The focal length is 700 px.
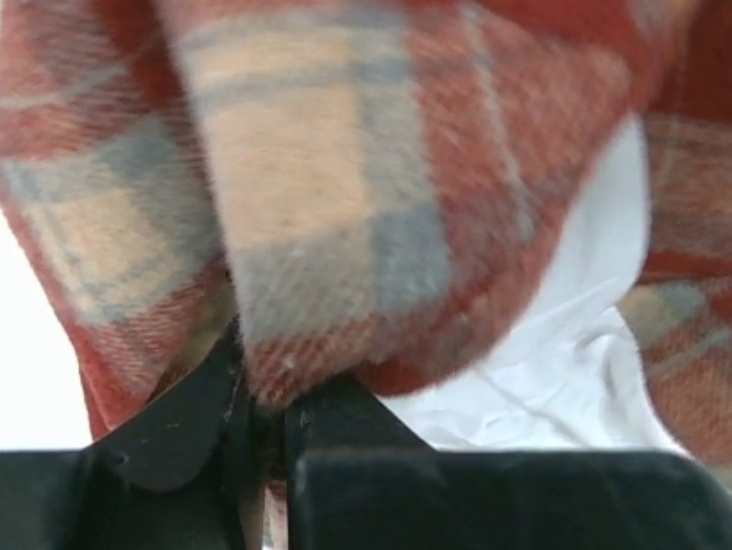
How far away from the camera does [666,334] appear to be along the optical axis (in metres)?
0.247

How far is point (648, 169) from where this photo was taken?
233 mm

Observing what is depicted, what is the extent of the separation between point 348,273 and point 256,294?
0.013 m

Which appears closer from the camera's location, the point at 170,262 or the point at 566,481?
the point at 566,481

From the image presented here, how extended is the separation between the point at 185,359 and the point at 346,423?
54 millimetres

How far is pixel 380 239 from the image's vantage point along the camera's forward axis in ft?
0.320

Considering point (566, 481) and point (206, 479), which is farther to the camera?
point (206, 479)

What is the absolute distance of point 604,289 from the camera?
246mm

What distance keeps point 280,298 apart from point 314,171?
18 mm

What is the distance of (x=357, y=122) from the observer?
0.325 ft

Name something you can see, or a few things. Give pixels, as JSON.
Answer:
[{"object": "woolly red-and-cream plaid skirt", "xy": [412, 76]}]

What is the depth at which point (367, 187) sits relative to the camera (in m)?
0.098

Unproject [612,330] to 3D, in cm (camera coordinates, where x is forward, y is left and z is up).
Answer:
(25.5, -8.6, -1.9)

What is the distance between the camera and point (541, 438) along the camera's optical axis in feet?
0.868

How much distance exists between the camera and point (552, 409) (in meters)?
0.265

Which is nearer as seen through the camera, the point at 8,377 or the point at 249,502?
the point at 249,502

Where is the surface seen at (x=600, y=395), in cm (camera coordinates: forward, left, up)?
(26.3, -8.5, -4.3)

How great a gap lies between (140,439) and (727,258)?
8.63 inches
